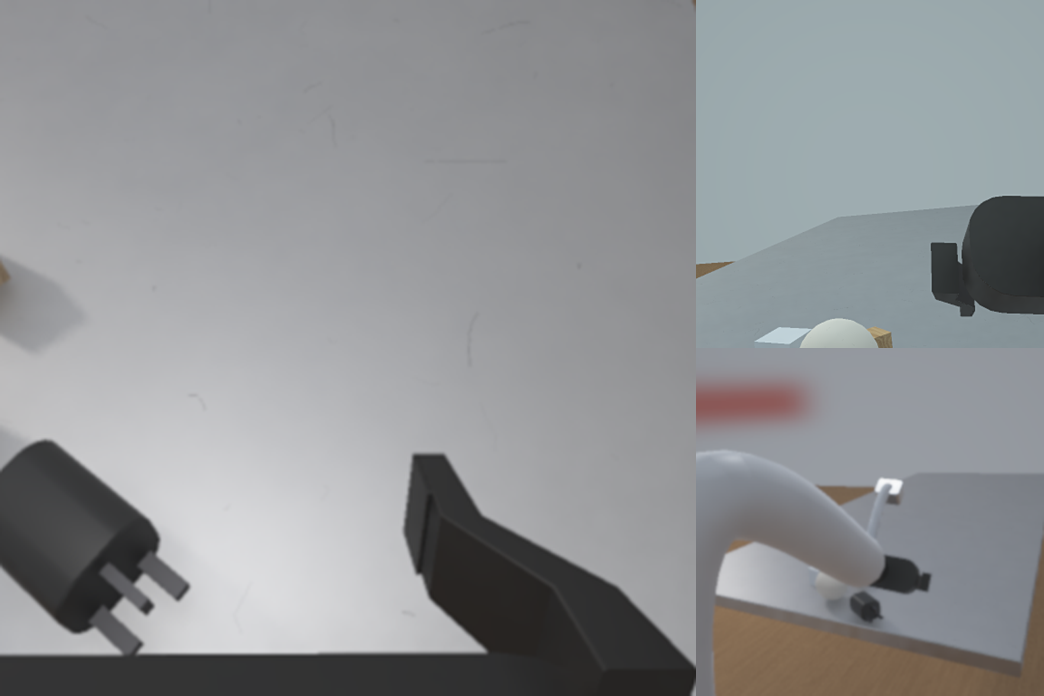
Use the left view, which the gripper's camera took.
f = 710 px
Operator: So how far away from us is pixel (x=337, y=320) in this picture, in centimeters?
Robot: 29.2 centimeters
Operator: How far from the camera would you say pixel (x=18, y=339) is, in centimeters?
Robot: 28.6 centimeters
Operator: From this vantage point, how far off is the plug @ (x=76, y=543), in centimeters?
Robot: 20.0 centimeters
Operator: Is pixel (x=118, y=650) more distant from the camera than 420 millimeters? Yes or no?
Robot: no
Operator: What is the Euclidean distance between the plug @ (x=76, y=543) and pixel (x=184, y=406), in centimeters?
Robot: 7.8 centimeters
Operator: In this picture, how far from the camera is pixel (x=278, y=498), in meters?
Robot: 0.249 meters
